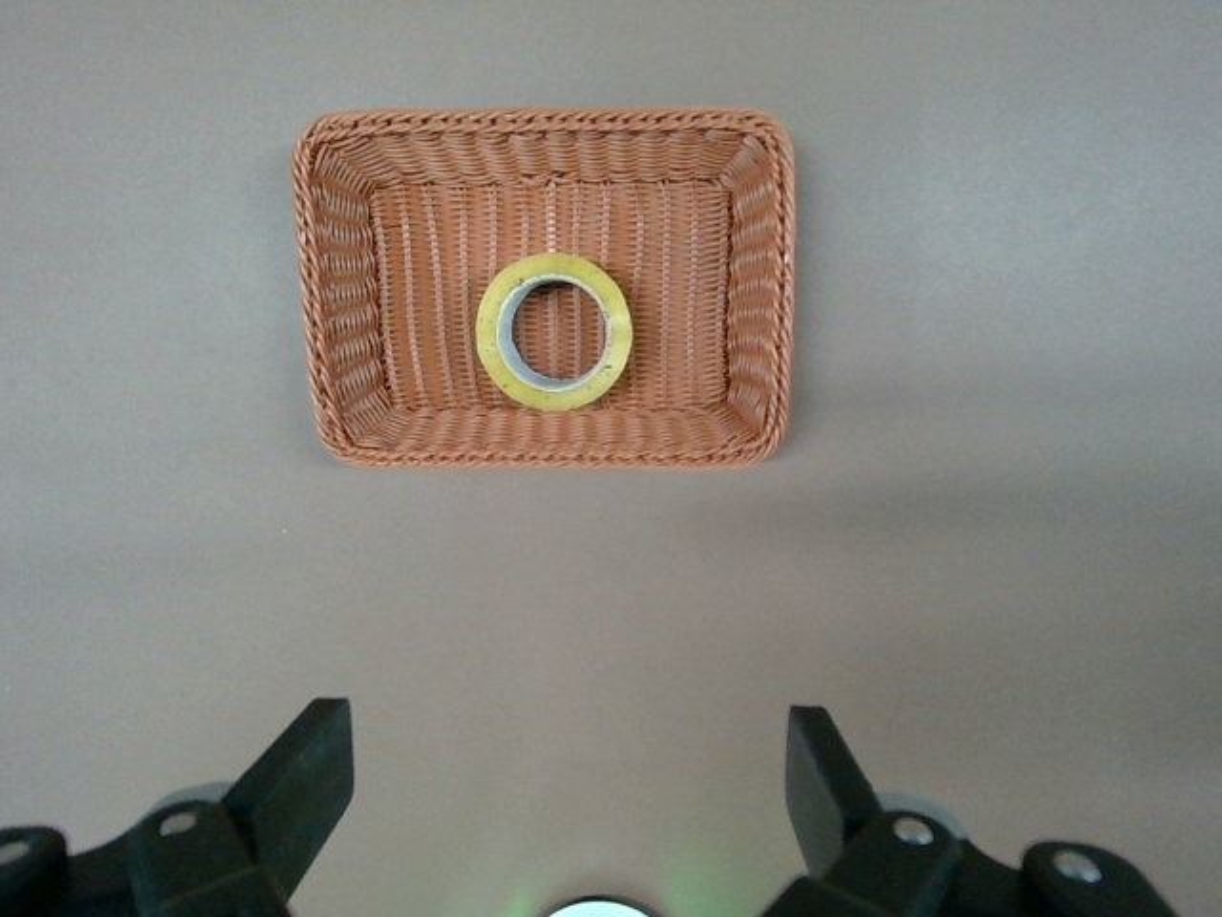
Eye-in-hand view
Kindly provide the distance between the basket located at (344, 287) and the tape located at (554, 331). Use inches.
roughly 6.3 in
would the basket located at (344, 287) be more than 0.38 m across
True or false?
false
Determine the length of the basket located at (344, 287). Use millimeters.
roughly 345 mm
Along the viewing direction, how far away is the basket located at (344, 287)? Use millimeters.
roughly 547 mm
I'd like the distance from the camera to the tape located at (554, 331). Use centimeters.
roughly 58.2 cm
